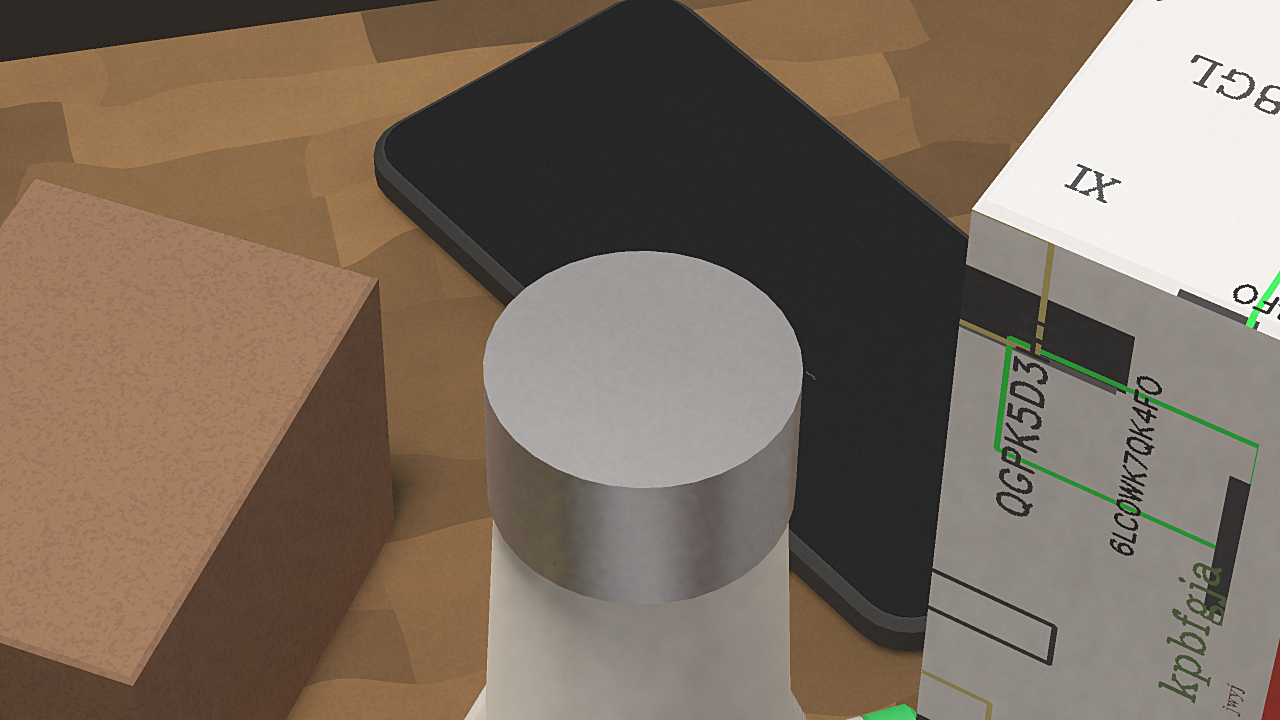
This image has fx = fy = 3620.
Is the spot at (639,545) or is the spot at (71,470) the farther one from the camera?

The spot at (71,470) is the farther one.

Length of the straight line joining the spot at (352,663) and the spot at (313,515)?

Looks like 1.4 in.

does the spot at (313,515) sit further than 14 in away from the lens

Yes

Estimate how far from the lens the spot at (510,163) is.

The spot at (510,163) sits about 26.5 in away.

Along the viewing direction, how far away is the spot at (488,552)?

24.5 in or so.

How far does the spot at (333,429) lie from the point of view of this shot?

Close to 22.7 in.

